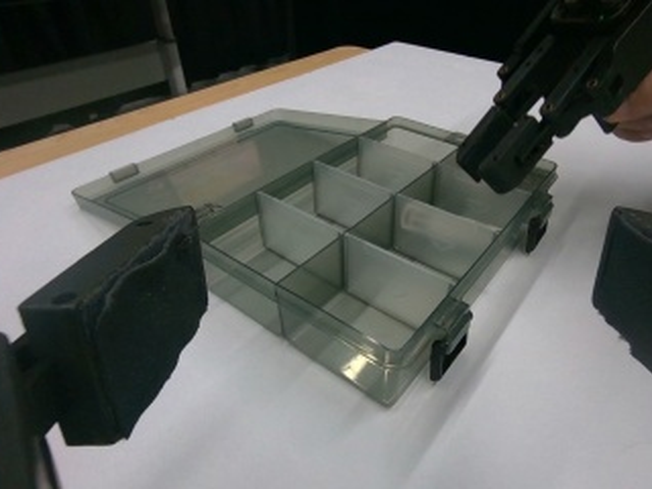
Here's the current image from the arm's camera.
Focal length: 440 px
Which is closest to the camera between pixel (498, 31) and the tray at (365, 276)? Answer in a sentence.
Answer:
The tray at (365, 276) is closer to the camera.
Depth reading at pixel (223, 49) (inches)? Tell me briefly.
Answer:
Close to 75.9 inches.
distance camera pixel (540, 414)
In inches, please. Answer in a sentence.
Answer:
The camera is 7.2 inches from pixel (540, 414).
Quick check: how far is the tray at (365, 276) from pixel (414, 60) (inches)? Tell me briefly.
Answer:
approx 20.1 inches
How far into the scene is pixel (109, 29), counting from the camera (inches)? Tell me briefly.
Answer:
66.3 inches or so.
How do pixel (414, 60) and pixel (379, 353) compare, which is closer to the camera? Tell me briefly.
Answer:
Pixel (379, 353), by the look of it.
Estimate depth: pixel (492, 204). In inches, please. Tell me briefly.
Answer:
Looks like 10.5 inches.
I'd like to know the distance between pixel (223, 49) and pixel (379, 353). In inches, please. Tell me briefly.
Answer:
Roughly 79.5 inches in a straight line.
